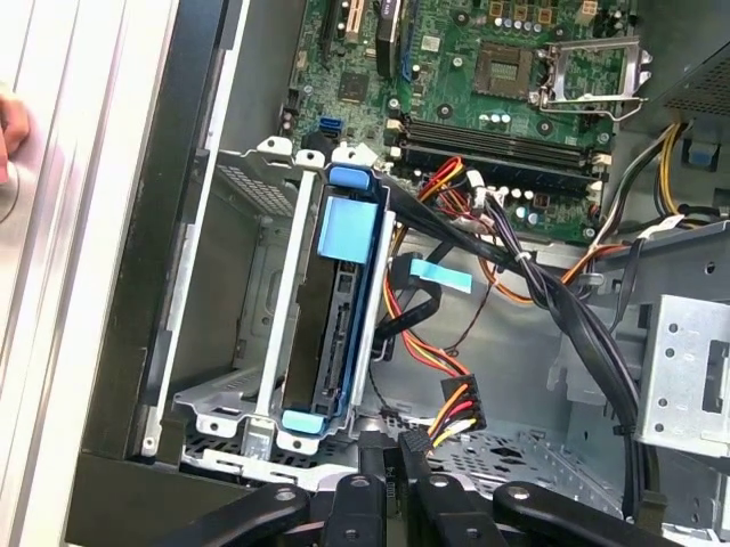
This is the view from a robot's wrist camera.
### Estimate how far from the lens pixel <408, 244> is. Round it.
14 in

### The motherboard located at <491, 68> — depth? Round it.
13 in

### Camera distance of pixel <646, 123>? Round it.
13 in

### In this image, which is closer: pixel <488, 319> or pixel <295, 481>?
Pixel <295, 481>

